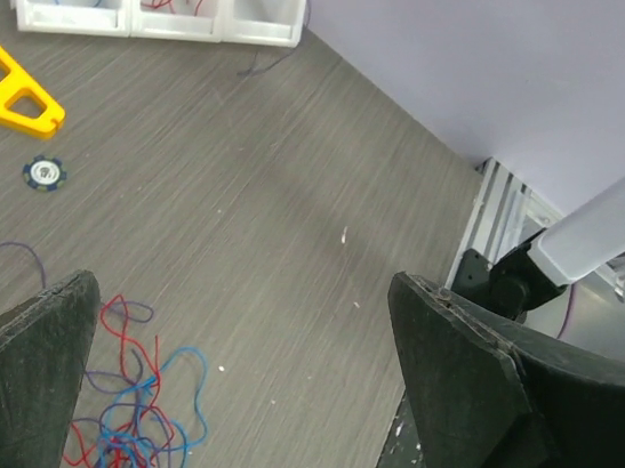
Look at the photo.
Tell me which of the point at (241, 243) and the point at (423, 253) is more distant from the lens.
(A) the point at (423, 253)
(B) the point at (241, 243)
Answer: (A) the point at (423, 253)
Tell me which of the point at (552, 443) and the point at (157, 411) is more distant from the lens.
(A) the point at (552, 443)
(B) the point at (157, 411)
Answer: (B) the point at (157, 411)
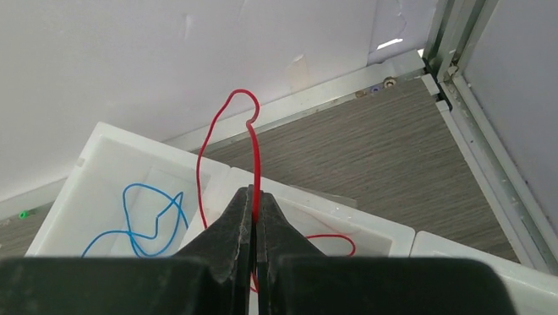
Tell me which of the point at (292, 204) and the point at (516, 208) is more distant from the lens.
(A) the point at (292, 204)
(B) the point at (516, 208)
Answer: (B) the point at (516, 208)
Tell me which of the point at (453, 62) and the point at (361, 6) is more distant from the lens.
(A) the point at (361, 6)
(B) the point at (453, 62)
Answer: (B) the point at (453, 62)
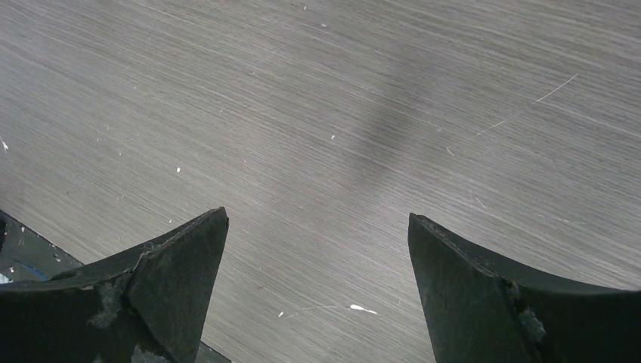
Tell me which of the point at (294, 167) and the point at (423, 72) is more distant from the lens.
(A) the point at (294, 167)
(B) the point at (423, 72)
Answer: (A) the point at (294, 167)
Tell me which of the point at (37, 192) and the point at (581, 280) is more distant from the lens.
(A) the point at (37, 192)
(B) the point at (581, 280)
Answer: (A) the point at (37, 192)
